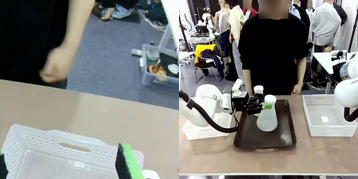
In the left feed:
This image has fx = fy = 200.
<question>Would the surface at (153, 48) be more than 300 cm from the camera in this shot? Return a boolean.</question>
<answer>false</answer>
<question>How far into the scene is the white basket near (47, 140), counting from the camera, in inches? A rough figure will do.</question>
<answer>approx. 12 in</answer>
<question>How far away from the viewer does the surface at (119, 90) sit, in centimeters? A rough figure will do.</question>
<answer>approx. 158 cm</answer>
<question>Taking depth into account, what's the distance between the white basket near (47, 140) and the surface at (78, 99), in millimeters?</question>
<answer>approx. 141 mm</answer>
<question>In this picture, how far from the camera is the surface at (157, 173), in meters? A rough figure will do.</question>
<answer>approx. 0.34 m</answer>
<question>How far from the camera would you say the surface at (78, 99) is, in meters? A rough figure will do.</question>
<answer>approx. 0.42 m</answer>
